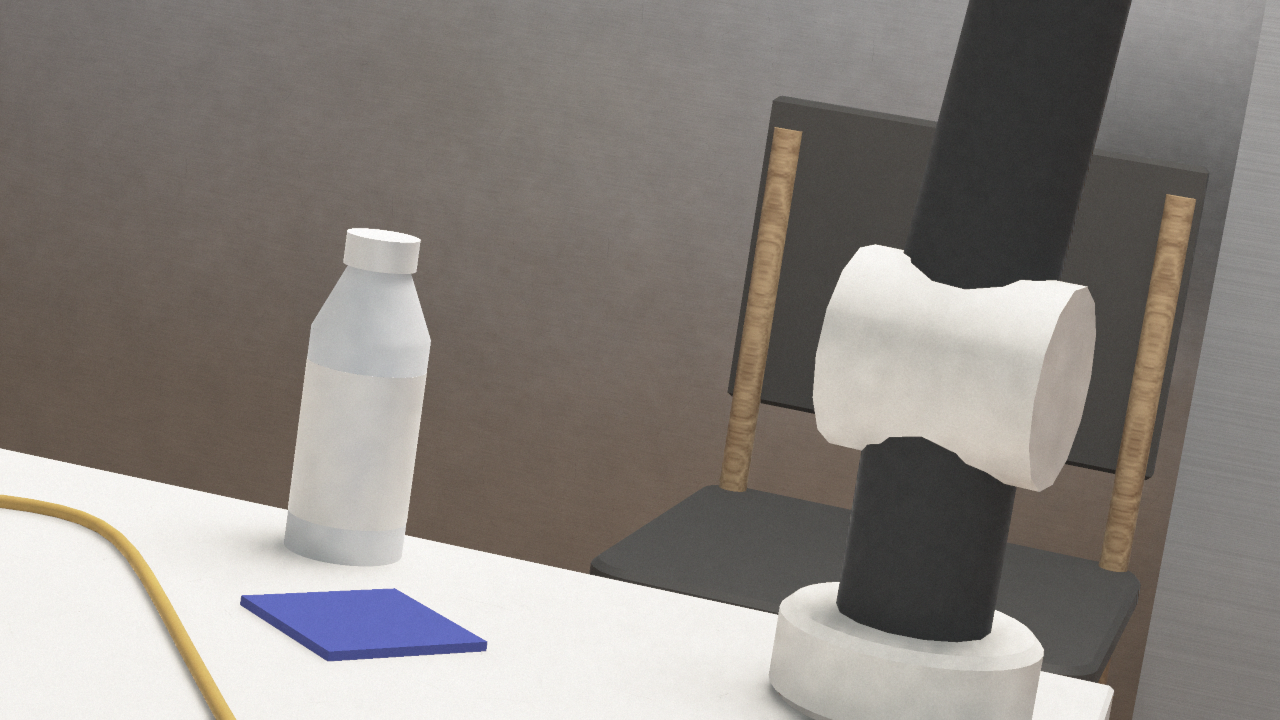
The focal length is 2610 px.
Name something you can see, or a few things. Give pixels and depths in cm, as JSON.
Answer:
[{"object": "bottle", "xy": [361, 408], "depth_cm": 105.1}]

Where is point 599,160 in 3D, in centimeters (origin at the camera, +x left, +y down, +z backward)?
(5.5, -27.0, -352.7)

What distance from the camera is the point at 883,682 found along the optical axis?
0.930 m

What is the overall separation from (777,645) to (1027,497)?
8.166 feet

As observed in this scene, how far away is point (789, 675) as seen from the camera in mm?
956

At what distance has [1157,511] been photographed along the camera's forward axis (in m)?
3.368

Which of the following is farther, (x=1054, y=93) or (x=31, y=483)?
(x=31, y=483)

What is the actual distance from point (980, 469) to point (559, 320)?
264.7cm

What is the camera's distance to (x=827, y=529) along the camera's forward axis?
2471mm

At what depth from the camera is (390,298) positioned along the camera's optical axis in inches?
41.43

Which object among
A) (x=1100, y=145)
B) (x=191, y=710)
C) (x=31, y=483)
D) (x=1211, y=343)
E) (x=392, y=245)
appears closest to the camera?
(x=191, y=710)

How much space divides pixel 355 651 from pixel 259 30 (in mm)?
2800

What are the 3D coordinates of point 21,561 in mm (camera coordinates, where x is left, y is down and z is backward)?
(237, 77, -1000)

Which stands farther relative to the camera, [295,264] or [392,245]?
[295,264]

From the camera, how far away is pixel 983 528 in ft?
3.099

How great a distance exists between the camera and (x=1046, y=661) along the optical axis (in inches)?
83.54

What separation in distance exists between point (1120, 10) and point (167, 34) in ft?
9.444

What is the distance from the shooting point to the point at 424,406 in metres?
3.646
